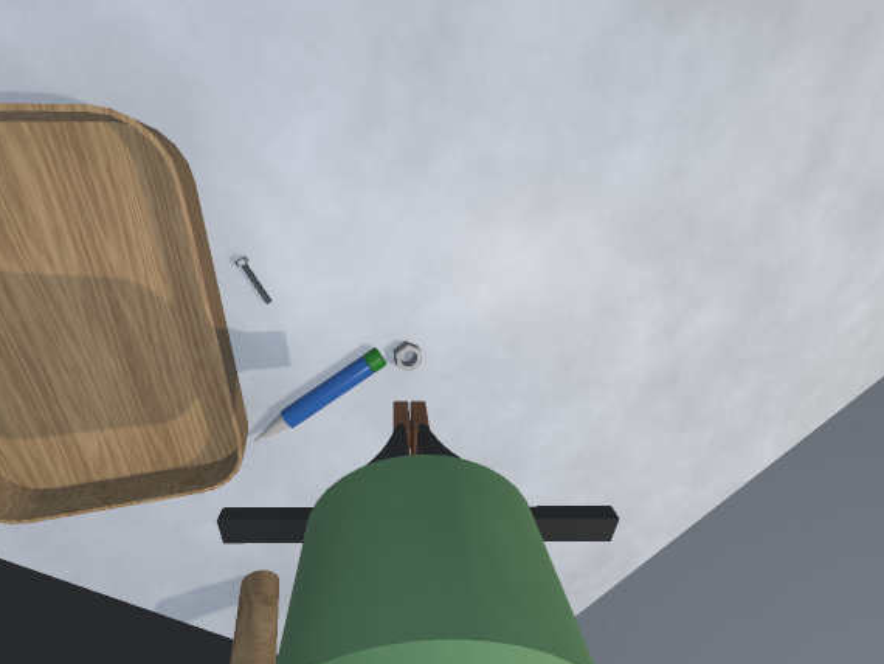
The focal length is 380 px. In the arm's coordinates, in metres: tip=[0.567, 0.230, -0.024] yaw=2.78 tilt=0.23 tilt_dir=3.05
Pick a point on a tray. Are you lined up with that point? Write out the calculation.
Tray: at (56, 312)
Where the gripper would land: (381, 363)
Gap right in the image ≈ -0.163 m
Gap up in the image ≈ 0.040 m
Image right, in the arm's axes = (cos(yaw), sin(yaw)) = (cos(2.78), sin(2.78)) = (-0.935, 0.354)
Image up, in the arm's axes = (-sin(yaw), cos(yaw)) = (-0.354, -0.935)
Move = gap right * image right + gap up * image up = -0.163 * (-0.935, 0.354) + 0.040 * (-0.354, -0.935) = (0.138, -0.095) m
New position = tip + move = (0.567, 0.230) + (0.138, -0.095) = (0.705, 0.135) m
Distance to move = sqrt(0.138^2 + (-0.095)^2) = 0.168 m
Lined up (within 0.02 m)? 0.168 >= 0.02, so no
